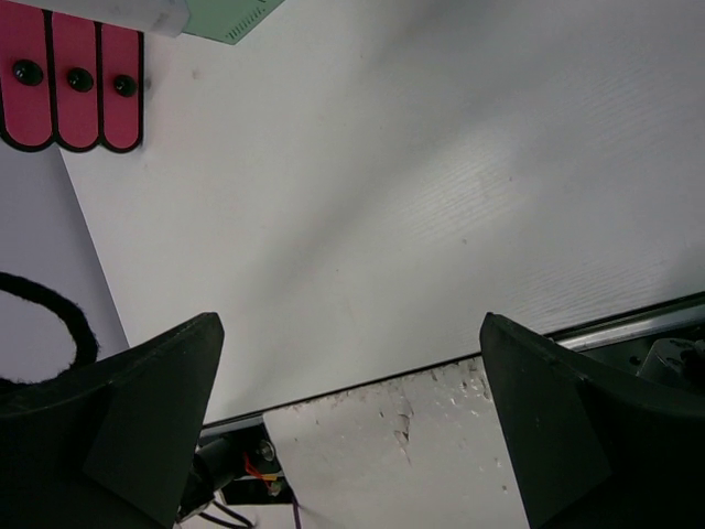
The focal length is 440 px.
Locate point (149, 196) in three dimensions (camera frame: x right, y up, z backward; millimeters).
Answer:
(-317, 105, -687)

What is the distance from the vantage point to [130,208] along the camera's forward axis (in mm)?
734

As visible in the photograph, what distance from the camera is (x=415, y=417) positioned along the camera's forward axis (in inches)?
16.96

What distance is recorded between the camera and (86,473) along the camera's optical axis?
76mm

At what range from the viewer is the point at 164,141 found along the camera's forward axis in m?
0.632

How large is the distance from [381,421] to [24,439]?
0.431 metres

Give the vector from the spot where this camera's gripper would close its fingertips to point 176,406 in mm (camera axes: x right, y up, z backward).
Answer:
(-45, -17, 36)

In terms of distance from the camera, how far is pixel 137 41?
2.008ft

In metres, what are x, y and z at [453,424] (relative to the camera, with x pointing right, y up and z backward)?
(0.098, -0.152, -0.405)

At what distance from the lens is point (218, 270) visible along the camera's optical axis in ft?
1.969

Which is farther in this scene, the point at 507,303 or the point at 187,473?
the point at 507,303

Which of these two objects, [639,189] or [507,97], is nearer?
[639,189]

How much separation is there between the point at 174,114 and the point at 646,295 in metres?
0.593

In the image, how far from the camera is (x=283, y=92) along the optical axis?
1.533 feet

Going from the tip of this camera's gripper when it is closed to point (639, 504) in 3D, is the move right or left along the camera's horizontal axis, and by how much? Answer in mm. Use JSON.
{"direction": "right", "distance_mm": 46}

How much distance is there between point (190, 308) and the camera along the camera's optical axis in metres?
0.667

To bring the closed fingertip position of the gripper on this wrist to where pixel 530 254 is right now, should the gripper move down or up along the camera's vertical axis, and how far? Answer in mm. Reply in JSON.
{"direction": "up", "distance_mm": 27}

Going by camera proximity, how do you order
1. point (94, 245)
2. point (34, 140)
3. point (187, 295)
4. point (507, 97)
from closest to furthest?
point (507, 97)
point (34, 140)
point (187, 295)
point (94, 245)

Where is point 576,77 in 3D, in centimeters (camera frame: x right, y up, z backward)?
(15.7, 12.7, -29.5)

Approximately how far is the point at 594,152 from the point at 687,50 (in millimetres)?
73

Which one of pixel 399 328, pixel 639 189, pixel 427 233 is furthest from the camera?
pixel 399 328

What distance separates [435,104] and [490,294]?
0.166 m

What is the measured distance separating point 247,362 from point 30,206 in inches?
23.62

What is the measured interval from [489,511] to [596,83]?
0.368 meters

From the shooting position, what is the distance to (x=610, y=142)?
0.290m

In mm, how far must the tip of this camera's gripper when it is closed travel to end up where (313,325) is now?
358

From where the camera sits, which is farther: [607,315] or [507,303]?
[507,303]
